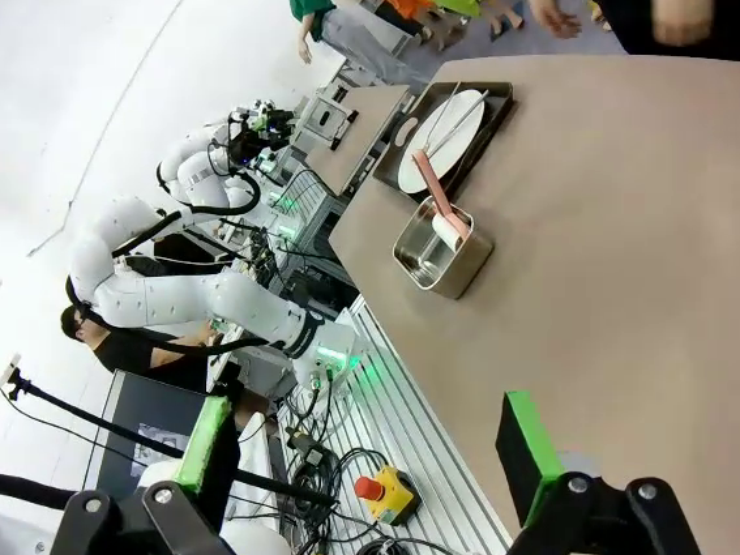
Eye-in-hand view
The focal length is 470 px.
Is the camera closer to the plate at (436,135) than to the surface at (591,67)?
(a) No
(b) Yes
a
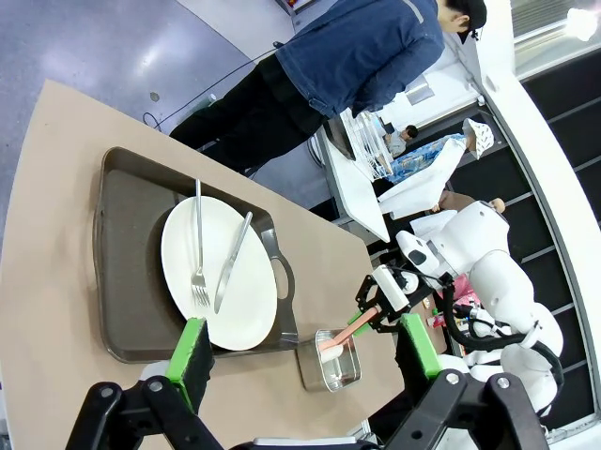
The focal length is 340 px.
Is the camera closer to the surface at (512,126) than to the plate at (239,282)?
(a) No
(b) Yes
a
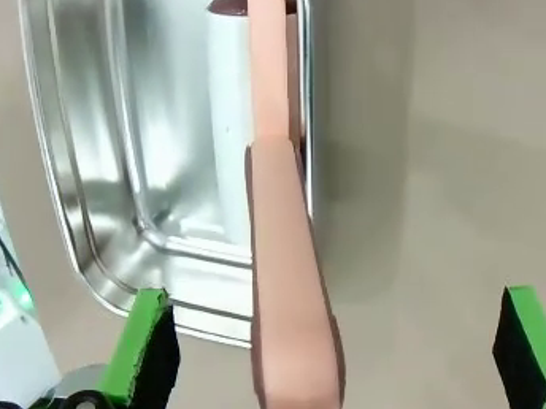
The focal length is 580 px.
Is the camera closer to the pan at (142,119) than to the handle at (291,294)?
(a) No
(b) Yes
a
